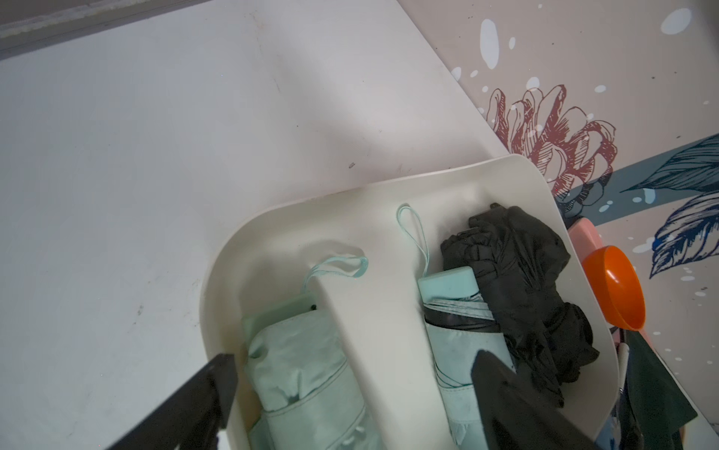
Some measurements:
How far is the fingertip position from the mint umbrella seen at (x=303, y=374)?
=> I estimate 7.0 cm.
